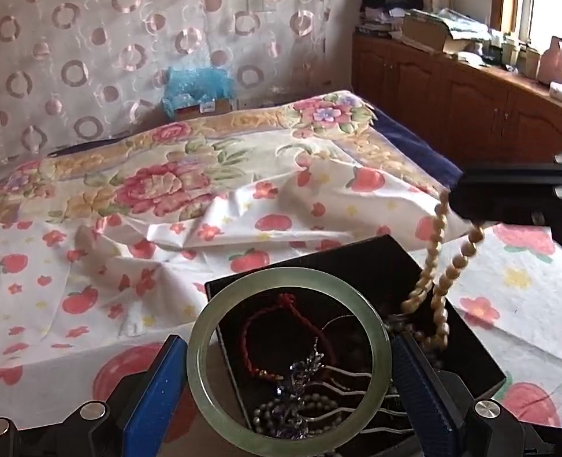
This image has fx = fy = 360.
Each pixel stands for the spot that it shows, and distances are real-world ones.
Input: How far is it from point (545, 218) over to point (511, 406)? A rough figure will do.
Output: Around 16 cm
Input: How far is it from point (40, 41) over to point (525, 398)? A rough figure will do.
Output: Around 206 cm
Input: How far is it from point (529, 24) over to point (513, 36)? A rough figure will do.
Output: Around 18 cm
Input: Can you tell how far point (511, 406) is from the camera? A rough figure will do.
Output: Around 18 cm
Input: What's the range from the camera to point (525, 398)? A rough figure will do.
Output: Around 18 cm
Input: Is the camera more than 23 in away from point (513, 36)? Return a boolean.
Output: True
